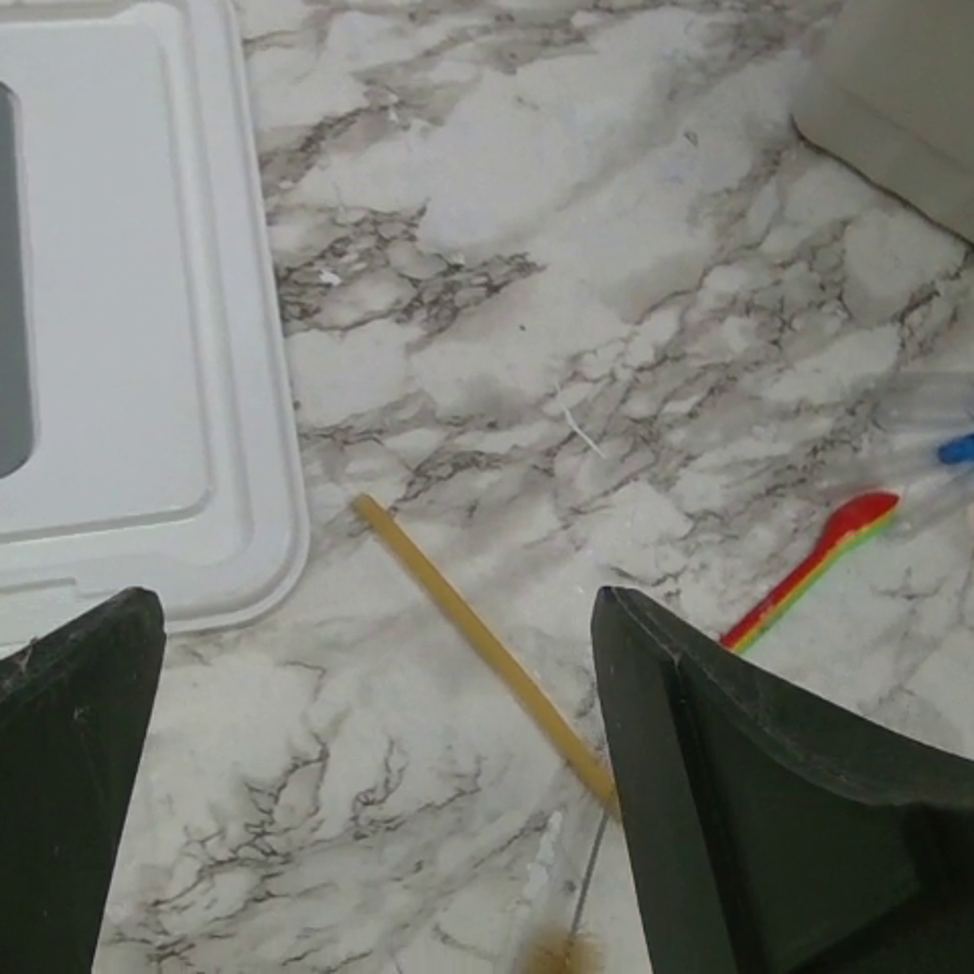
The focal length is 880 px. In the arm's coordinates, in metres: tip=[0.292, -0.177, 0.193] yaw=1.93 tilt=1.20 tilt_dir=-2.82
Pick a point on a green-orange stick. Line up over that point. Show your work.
Green-orange stick: pixel (861, 516)
Going straight down, the gripper lands at: (340, 708)
Error right in the picture ≈ 0.208 m
Error up in the picture ≈ 0.077 m
Picture right, in the arm's axes = (cos(yaw), sin(yaw)) = (cos(1.93), sin(1.93)) = (-0.352, 0.936)
Picture up, in the arm's axes = (-sin(yaw), cos(yaw)) = (-0.936, -0.352)
Move = error right × picture right + error up × picture up = 0.208 × (-0.352, 0.936) + 0.077 × (-0.936, -0.352) = (-0.145, 0.168) m
Target = tip + move = (0.292, -0.177) + (-0.145, 0.168) = (0.147, -0.009) m
Length of the move = √((-0.145)² + 0.168²) = 0.222 m
Lined up to begin with (within 0.02 m)? 0.222 ≥ 0.02, so no
